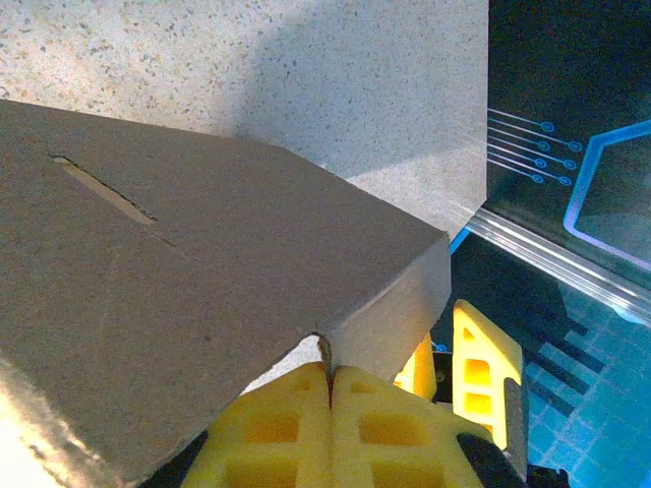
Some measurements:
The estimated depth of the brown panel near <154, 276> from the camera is 90 mm.
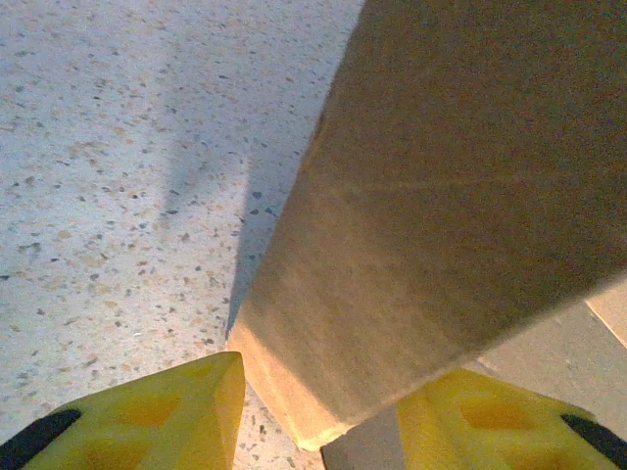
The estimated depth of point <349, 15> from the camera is 278 mm.
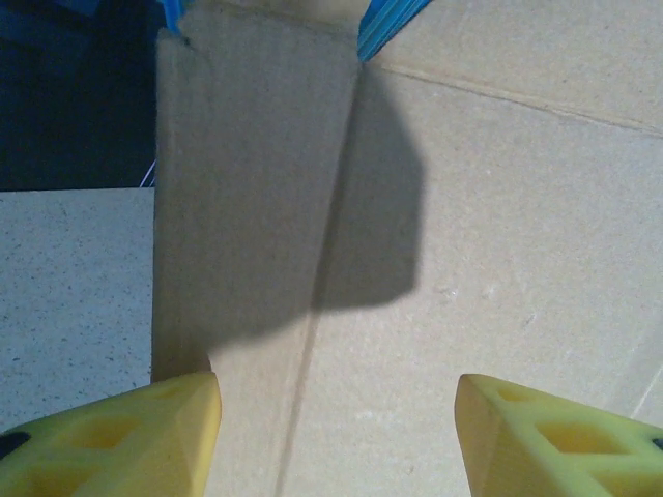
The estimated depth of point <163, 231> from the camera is 81 mm.
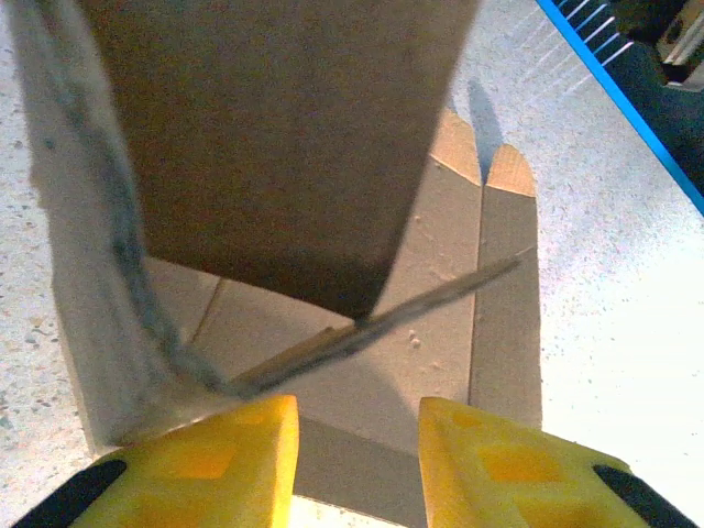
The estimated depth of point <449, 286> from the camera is 264 mm.
